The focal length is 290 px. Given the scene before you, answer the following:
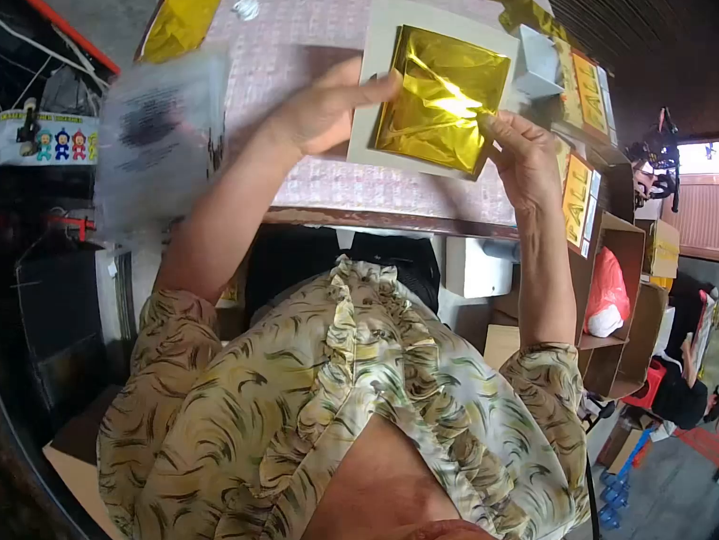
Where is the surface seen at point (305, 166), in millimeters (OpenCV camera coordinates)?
(-73, -140, 374)

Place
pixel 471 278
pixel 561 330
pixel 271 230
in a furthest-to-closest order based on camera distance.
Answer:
1. pixel 471 278
2. pixel 271 230
3. pixel 561 330

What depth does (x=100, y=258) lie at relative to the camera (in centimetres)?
78.4

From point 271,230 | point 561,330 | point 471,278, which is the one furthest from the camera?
point 471,278

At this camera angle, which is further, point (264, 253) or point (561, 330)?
point (264, 253)

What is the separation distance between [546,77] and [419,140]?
1.055 ft

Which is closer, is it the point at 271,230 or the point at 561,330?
the point at 561,330

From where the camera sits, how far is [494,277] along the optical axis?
3.466 feet

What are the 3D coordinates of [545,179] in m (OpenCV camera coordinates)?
(0.187, -0.089, 0.240)

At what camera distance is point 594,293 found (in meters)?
0.796

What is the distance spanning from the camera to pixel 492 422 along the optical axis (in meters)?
0.205

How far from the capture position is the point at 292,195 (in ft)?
1.213

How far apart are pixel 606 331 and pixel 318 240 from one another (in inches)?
42.46

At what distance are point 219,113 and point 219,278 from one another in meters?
0.236

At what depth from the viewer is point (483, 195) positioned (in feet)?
1.365

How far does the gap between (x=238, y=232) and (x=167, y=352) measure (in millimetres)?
141

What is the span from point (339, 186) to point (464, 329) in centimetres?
100.0

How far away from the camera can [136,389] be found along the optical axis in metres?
0.164

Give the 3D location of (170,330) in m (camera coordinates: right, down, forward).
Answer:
(-0.173, 0.057, 0.225)

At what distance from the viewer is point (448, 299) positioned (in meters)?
1.187

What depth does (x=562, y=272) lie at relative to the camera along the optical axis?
0.287 meters

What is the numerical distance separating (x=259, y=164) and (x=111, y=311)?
41.72 inches
